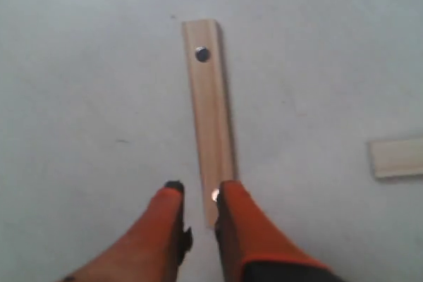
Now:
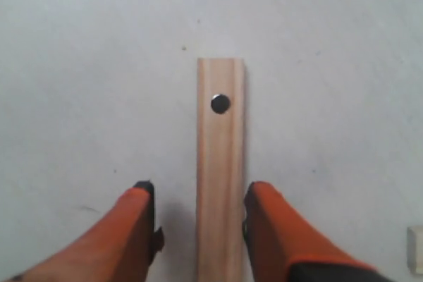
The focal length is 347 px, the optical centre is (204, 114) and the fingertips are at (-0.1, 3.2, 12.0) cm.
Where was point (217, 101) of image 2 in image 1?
[200, 53]
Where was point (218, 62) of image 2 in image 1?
[196, 23]
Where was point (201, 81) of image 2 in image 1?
[186, 39]
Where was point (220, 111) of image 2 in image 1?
[203, 60]
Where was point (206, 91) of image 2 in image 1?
[191, 46]
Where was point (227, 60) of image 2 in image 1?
[203, 22]
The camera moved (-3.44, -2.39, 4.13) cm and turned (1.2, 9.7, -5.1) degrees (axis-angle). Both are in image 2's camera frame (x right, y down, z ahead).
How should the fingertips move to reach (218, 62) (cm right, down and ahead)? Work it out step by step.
Match in image 1: (196, 23)
Lens distortion: small
With the camera's turn undone = (196, 23) rotated by (-1.2, -9.7, 5.1) degrees = (145, 26)
Shift in x = 145 - 218 = -73 px
Pixels from centre = 145 - 204 = -59 px
Depth = (focal length × move right - pixels from centre × move ahead) / shift = (347 × (-3.44) - (-59) × 4.13) / (-73) = (-1193.68 - (-243.67)) / (-73) = -950.01 / (-73) = 13.0 cm
Right of the camera = (x - centre x) × depth / focal length = (218 - 204) × 13.0 / 347 = 0.5 cm
Down from the camera = (y - centre y) × depth / focal length = (62 - 114) × 13.0 / 347 = -1.9 cm
Offset = (right, down, depth) - fingertips = (0.5, -1.9, 13.0) - (-0.1, 3.2, 12.0) = (0.6, -5.1, 1.0) cm
Between the fingers? no
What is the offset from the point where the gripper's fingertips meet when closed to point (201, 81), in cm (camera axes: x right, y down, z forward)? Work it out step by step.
Match in image 1: (186, 39)
Lens distortion: small
With the camera's turn undone = (186, 39) rotated by (-1.2, -9.7, 5.1) degrees = (133, 41)
Shift in x = 133 - 201 = -68 px
Pixels from centre = 133 - 204 = -71 px
Depth = (focal length × move right - pixels from centre × move ahead) / shift = (347 × (-3.44) - (-71) × 4.13) / (-68) = (-1193.68 - (-293.23)) / (-68) = -900.45 / (-68) = 13.2 cm
Right of the camera = (x - centre x) × depth / focal length = (201 - 204) × 13.2 / 347 = -0.1 cm
Down from the camera = (y - centre y) × depth / focal length = (81 - 114) × 13.2 / 347 = -1.3 cm
Offset = (right, down, depth) - fingertips = (-0.1, -1.3, 13.2) - (-0.1, 3.2, 12.0) = (0.0, -4.5, 1.2) cm
Between the fingers? no
